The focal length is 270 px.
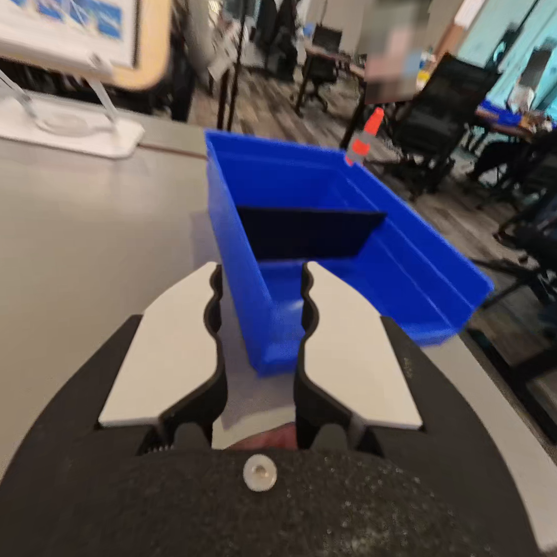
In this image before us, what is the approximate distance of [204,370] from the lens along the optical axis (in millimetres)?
71

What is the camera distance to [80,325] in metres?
0.219

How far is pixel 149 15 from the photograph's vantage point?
344 mm

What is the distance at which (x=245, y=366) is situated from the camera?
0.237 m

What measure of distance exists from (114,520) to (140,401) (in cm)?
2.5

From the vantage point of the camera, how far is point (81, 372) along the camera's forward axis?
69mm

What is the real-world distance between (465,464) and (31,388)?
0.812 feet

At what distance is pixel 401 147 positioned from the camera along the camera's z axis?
253.9 centimetres

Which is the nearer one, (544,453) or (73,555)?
(73,555)

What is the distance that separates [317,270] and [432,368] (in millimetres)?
57

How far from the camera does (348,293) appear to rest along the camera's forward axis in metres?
0.105

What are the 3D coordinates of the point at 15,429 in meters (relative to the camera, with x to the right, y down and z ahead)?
(-0.168, 0.097, 0.160)

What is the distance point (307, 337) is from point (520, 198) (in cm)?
450.3

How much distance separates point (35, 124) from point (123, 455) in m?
0.601

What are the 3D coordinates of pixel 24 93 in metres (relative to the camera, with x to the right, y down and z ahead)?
(-0.426, -0.307, 0.436)

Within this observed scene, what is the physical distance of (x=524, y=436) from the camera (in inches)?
10.50

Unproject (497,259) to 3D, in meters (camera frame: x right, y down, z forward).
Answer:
(1.552, -0.124, 2.052)

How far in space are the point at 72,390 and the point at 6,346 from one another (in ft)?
0.664

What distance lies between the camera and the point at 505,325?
1.677 m
